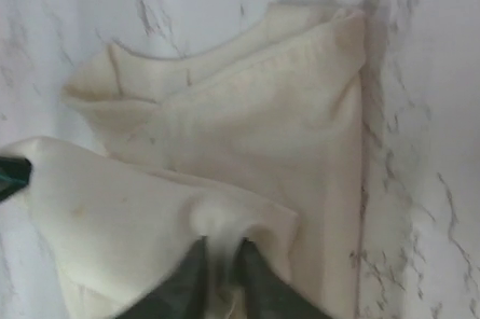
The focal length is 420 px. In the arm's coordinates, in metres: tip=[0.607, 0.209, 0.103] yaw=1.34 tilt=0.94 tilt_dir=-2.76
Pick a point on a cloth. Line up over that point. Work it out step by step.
Cloth: pixel (233, 141)
Going straight down, the gripper lands at: (226, 248)
Offset right in the picture: about -0.048 m
Offset up in the picture: about 0.035 m
Picture right, in the arm's axes = (cos(yaw), sin(yaw)) = (cos(1.34), sin(1.34)) = (0.229, 0.973)
Picture up, in the arm's axes = (-sin(yaw), cos(yaw)) = (-0.973, 0.229)
Move = offset right * picture right + offset up * picture up = -0.048 * (0.229, 0.973) + 0.035 * (-0.973, 0.229) = (-0.045, -0.039) m
New position = tip + move = (0.607, 0.209) + (-0.045, -0.039) = (0.562, 0.170) m
Length of the move = sqrt((-0.045)^2 + (-0.039)^2) = 0.060 m
Lined up before the move (within 0.02 m)? 0.060 >= 0.02, so no
